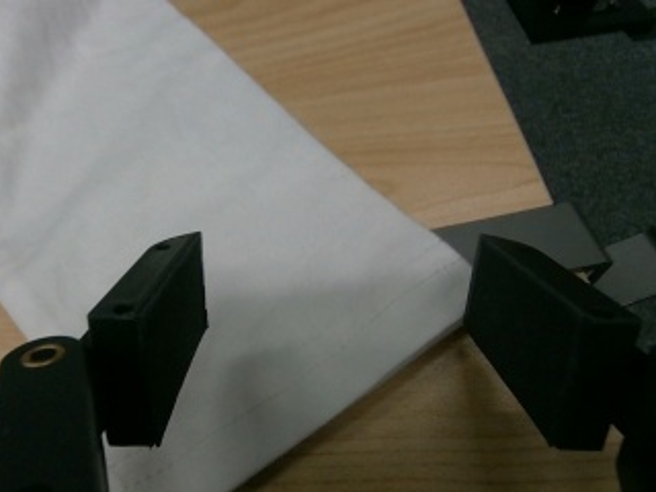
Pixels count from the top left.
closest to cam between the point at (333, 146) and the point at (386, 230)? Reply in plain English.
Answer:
The point at (386, 230), I think.
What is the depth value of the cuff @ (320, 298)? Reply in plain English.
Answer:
Close to 12.0cm.
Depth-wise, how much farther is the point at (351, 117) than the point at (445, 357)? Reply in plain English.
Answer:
Roughly 4.2cm.
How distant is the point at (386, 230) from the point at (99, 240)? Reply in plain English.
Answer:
Somewhere around 9.0cm.
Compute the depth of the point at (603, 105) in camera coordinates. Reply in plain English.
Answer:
Roughly 108.6cm.
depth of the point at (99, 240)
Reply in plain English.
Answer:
I'd say 13.7cm.
